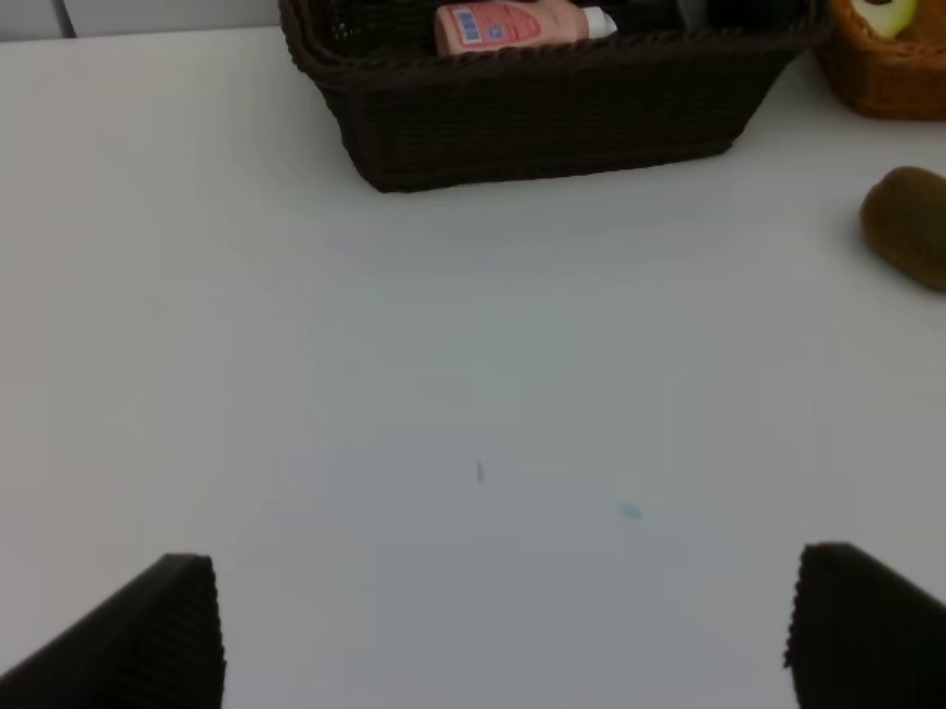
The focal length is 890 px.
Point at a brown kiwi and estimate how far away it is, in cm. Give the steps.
Location: (909, 225)
Endpoints: (902, 167), (902, 272)
Apparent span = 272 - 167 = 105 px
Real span ≈ 5.9 cm
Distance = focal length · real span / apparent span = 890 · 5.9 / 105 = 50.0 cm
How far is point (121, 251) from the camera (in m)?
0.51
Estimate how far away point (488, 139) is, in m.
0.52
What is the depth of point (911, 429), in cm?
45.0
